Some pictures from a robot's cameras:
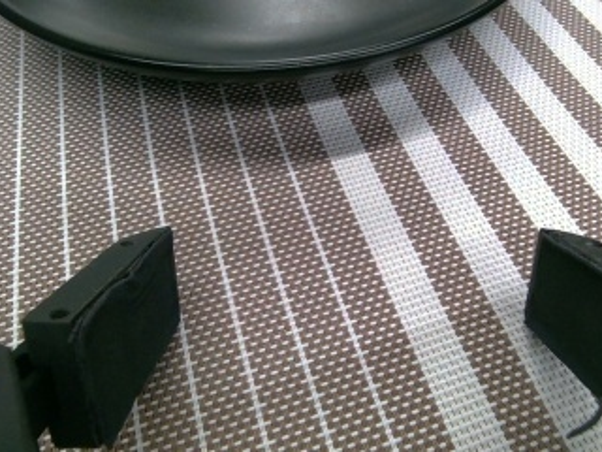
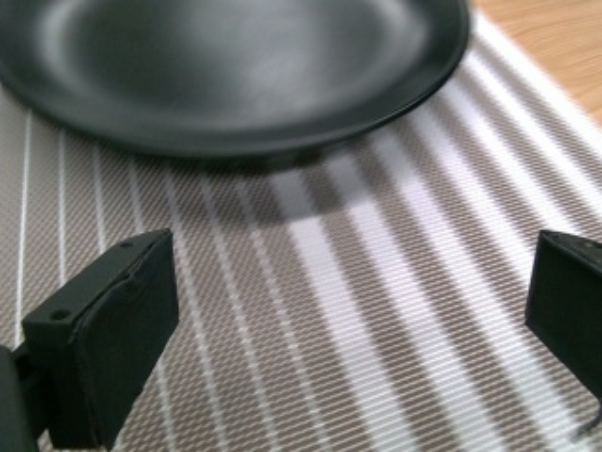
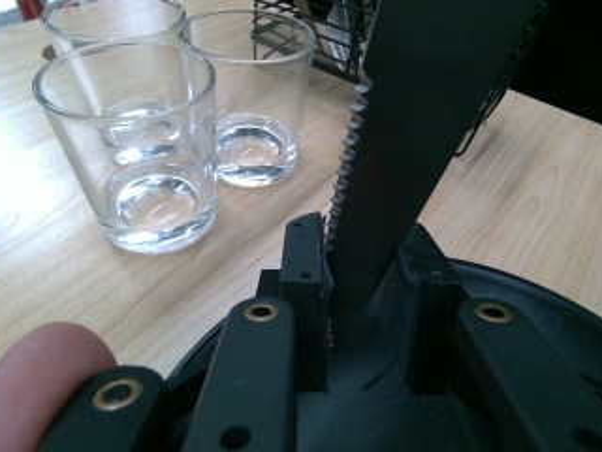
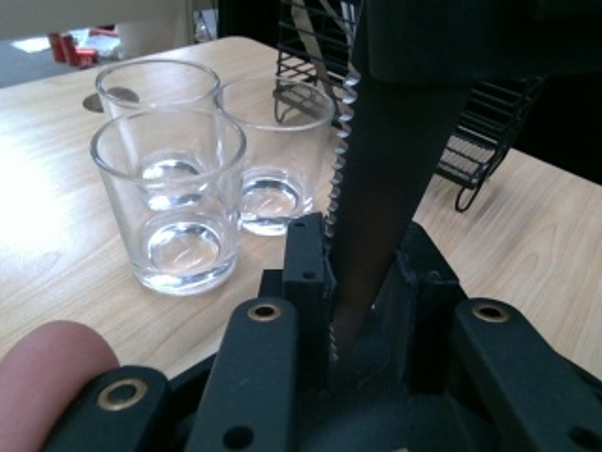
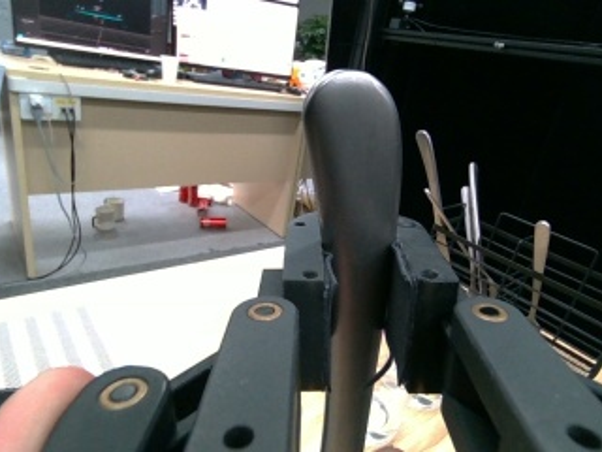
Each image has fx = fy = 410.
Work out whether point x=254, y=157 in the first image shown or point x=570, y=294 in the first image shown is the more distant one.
Point x=254, y=157 in the first image shown
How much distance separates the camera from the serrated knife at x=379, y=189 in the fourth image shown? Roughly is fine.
72 mm
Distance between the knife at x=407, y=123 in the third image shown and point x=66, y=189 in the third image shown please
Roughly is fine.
240 mm
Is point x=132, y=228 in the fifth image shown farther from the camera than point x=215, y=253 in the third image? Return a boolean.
True
